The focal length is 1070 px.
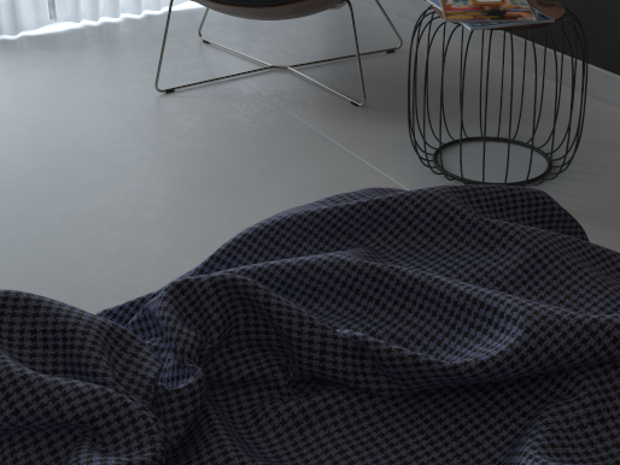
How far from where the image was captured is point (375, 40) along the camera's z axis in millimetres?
3879

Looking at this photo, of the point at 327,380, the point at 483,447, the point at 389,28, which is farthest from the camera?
the point at 389,28

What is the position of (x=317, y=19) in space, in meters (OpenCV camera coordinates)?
(0.03, -0.83, 4.12)

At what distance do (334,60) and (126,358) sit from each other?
271 cm

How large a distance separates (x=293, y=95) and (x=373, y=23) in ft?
2.68

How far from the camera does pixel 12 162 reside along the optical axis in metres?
2.96

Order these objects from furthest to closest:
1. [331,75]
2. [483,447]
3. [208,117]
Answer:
[331,75] > [208,117] > [483,447]

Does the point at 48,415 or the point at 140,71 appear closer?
the point at 48,415

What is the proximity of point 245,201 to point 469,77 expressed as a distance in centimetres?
113

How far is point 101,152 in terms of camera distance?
9.89ft

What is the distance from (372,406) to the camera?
1131 mm

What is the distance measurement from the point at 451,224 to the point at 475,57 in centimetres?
251

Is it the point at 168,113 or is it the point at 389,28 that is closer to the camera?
the point at 168,113

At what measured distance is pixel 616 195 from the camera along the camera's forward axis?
9.05 feet

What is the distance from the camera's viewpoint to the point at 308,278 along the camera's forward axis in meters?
1.22

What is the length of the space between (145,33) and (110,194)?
1397 millimetres

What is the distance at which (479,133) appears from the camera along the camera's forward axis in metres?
3.12

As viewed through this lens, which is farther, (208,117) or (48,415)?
(208,117)

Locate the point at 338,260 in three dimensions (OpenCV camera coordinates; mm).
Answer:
(31, 30, 1214)

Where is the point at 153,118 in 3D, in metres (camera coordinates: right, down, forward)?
(-0.48, -0.35, 3.24)

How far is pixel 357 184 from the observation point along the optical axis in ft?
9.25

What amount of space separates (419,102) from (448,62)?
401 millimetres

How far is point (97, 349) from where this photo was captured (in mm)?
1047
